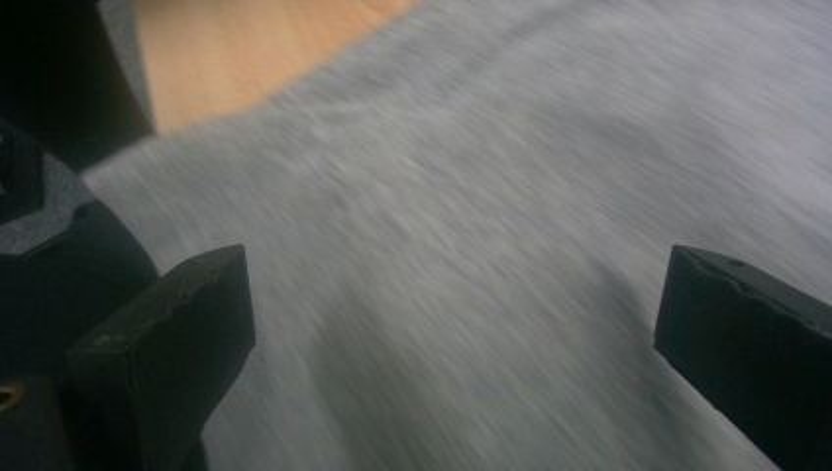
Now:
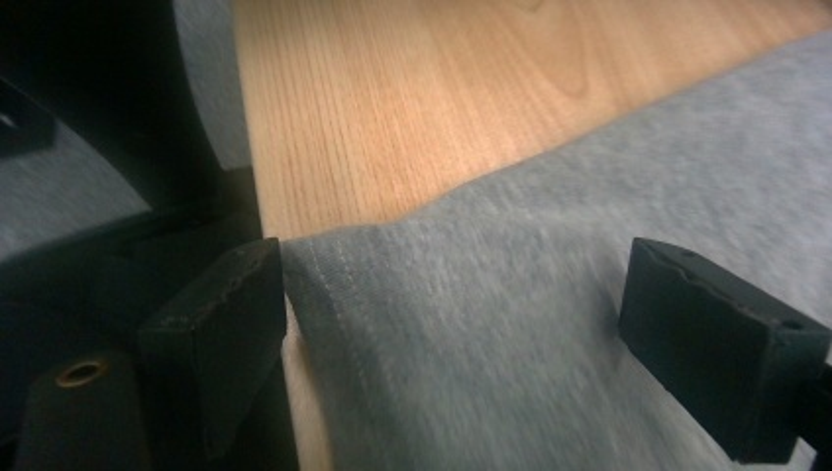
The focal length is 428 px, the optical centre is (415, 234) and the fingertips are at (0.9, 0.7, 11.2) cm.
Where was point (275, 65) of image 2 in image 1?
[165, 29]
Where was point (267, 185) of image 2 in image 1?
[165, 118]
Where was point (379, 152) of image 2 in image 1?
[244, 72]
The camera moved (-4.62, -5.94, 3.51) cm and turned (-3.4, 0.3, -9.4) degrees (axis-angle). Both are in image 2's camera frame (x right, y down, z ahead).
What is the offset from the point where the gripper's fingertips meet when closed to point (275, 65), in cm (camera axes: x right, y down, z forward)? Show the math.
In image 1: (165, 29)
Lens distortion: small
Without the rotation = (165, 29) rotated by (3.4, -0.3, 9.4) degrees = (194, -44)
Disparity in y = -44 - 65 = -109 px
Pixels from centre = -44 - 234 = -278 px
Depth = (focal length · move down - pixels from centre · move ahead) / disparity = (428 · (-5.94) - (-278) · 3.51) / (-109) = (-2542.32 - (-975.78)) / (-109) = -1566.54 / (-109) = 14.4 cm
Right of the camera = (x - centre x) · depth / focal length = (275 - 415) · 14.4 / 428 = -4.7 cm
Down from the camera = (y - centre y) · depth / focal length = (65 - 234) · 14.4 / 428 = -5.7 cm
Offset = (right, down, depth) - fingertips = (-4.7, -5.7, 14.4) - (0.9, 0.7, 11.2) = (-5.6, -6.4, 3.2) cm
Between the fingers? no
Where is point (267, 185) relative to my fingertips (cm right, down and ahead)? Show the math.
In image 1: (165, 118)
Lens distortion: small
Without the rotation = (165, 118) rotated by (3.4, -0.3, 9.4) degrees = (182, 49)
Disparity in y = 49 - 185 = -136 px
Pixels from centre = 49 - 234 = -185 px
Depth = (focal length · move down - pixels from centre · move ahead) / disparity = (428 · (-5.94) - (-185) · 3.51) / (-136) = (-2542.32 - (-649.35)) / (-136) = -1892.97 / (-136) = 13.9 cm
Right of the camera = (x - centre x) · depth / focal length = (267 - 415) · 13.9 / 428 = -4.8 cm
Down from the camera = (y - centre y) · depth / focal length = (185 - 234) · 13.9 / 428 = -1.6 cm
Offset = (right, down, depth) - fingertips = (-4.8, -1.6, 13.9) - (0.9, 0.7, 11.2) = (-5.7, -2.3, 2.7) cm
Between the fingers? no
